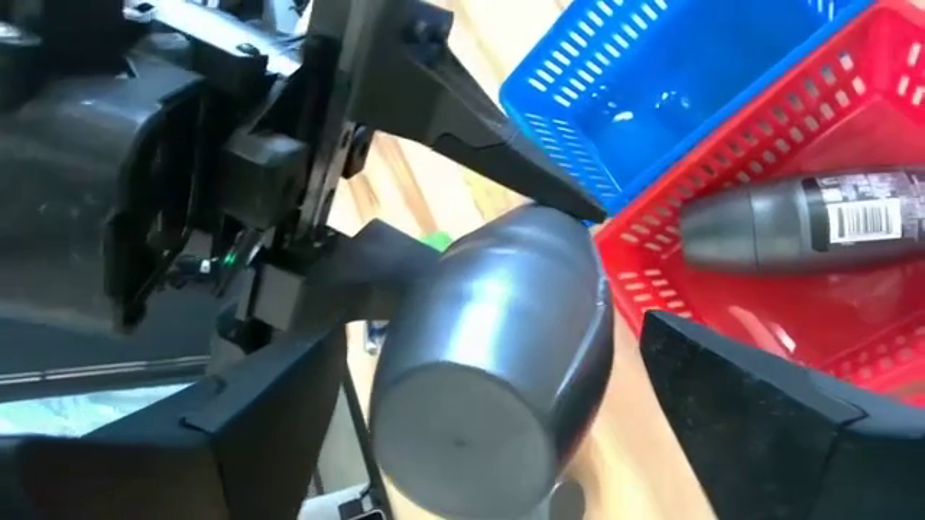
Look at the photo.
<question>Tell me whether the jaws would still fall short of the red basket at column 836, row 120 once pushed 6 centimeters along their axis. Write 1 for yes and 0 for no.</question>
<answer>1</answer>
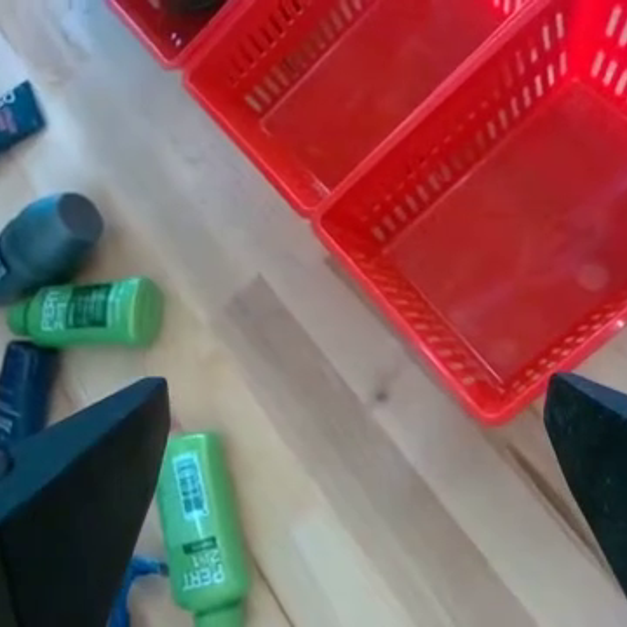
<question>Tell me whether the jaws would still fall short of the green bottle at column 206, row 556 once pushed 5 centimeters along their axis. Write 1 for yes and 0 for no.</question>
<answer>1</answer>
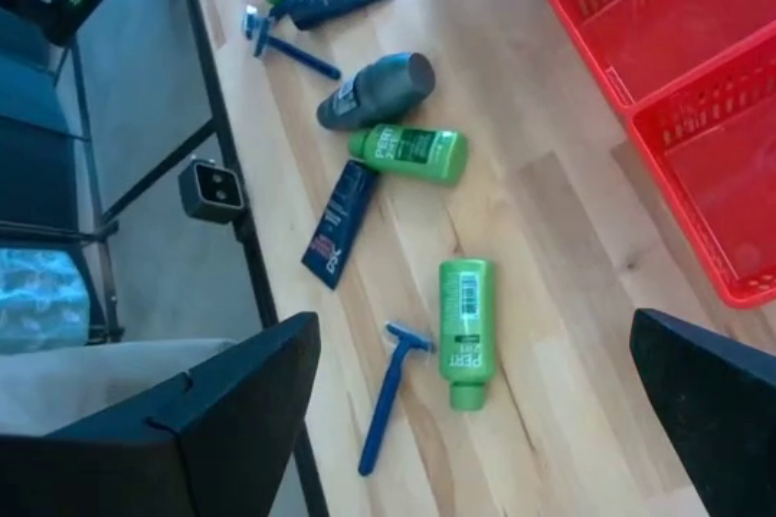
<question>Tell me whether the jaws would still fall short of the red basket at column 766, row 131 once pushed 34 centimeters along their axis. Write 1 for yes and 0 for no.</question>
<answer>0</answer>
